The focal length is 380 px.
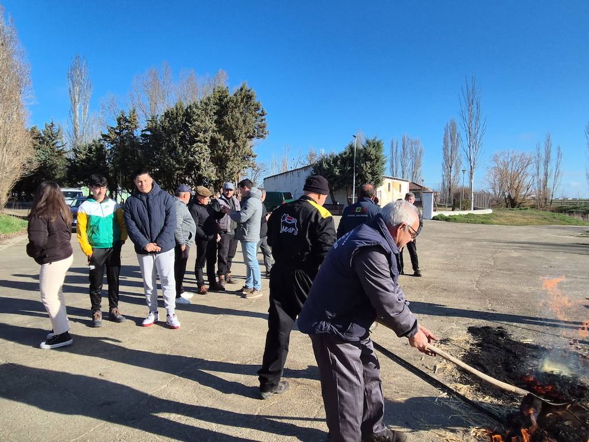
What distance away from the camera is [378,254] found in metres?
2.16

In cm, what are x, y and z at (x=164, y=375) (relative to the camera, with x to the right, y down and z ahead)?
(-125, 149, 361)

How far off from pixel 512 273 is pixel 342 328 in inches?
331

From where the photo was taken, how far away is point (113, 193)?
117 feet

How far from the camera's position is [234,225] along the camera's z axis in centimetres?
702

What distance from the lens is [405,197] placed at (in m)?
7.95

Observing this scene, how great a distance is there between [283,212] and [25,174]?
2987 centimetres

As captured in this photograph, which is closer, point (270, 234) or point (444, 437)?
point (444, 437)

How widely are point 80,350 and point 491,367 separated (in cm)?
437

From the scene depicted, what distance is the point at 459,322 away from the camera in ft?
17.4

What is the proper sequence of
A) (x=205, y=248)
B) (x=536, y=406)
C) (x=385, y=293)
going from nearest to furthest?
(x=385, y=293) < (x=536, y=406) < (x=205, y=248)

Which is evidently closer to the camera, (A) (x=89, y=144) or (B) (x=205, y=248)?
(B) (x=205, y=248)

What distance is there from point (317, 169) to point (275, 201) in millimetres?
20714

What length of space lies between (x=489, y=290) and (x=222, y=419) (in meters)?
6.11

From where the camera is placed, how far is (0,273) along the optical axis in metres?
8.16

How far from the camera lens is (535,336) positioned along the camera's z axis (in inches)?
188

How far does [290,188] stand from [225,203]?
4066 centimetres

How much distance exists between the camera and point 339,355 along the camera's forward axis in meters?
2.28

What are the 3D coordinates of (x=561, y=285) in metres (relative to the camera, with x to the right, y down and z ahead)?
(5.60, 1.35, 7.90)

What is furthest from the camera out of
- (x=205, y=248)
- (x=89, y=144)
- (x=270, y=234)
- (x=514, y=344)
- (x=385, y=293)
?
(x=89, y=144)

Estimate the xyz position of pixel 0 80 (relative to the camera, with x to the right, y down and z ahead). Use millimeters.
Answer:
(-13157, -6301, 16763)

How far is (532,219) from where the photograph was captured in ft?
102
